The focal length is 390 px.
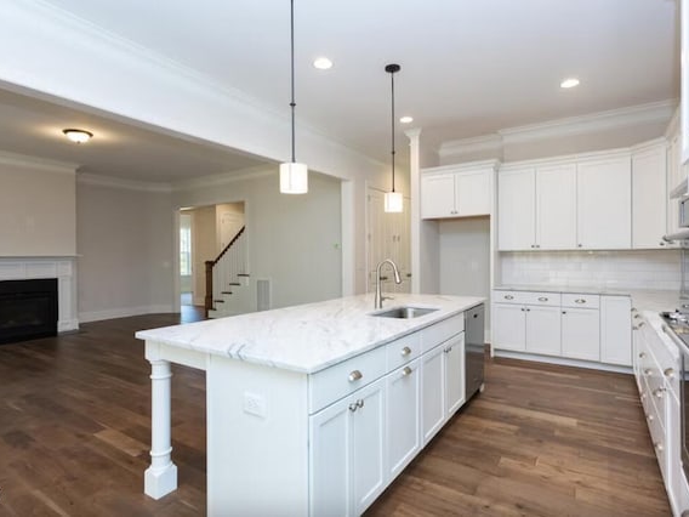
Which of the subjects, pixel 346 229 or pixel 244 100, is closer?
pixel 244 100

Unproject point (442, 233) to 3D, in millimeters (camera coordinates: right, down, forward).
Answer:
(1474, -376, 5949)

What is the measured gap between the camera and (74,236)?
22.5 ft

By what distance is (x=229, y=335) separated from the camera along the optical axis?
2.02 metres

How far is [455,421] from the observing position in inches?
120

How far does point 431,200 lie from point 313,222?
85.4 inches

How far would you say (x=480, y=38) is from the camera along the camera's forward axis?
304 cm

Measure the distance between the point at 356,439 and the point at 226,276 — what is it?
22.7 feet

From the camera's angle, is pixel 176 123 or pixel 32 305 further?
pixel 32 305

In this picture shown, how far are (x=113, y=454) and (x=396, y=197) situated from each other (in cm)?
293

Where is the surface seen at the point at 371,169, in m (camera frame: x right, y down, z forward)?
(0.44, -1.45, 6.39)

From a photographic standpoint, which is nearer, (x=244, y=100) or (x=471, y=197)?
(x=244, y=100)

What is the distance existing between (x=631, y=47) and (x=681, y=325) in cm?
262

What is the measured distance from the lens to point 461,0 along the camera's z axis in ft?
8.55

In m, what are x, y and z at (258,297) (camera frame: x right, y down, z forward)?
(-1.60, 0.74, 7.36)

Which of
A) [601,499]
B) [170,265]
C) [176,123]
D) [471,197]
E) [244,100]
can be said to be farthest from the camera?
[170,265]

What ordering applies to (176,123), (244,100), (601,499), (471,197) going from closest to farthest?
(601,499) < (176,123) < (244,100) < (471,197)

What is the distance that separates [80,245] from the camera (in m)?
7.53

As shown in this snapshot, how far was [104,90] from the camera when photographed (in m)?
2.93

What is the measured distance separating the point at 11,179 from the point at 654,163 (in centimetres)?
868

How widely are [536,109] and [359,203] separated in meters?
2.64

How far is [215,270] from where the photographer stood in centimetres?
854

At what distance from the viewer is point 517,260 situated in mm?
5294
